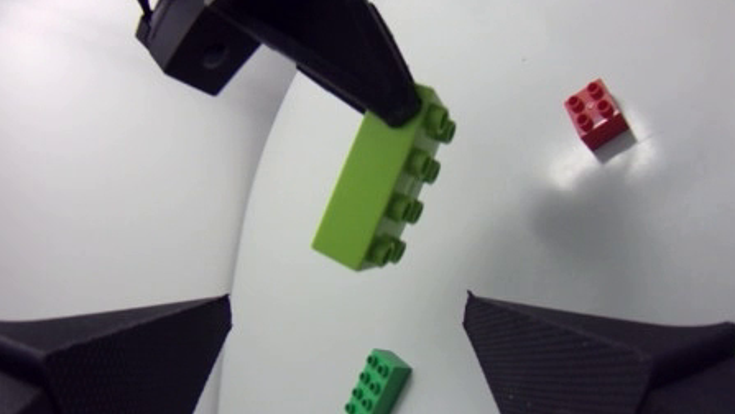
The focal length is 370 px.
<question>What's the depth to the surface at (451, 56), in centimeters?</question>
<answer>36.3 centimeters.</answer>
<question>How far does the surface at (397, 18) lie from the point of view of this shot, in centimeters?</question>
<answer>50.1 centimeters.</answer>
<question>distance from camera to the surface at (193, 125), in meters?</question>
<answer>0.846 meters.</answer>
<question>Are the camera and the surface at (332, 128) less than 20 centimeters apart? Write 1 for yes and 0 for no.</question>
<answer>0</answer>
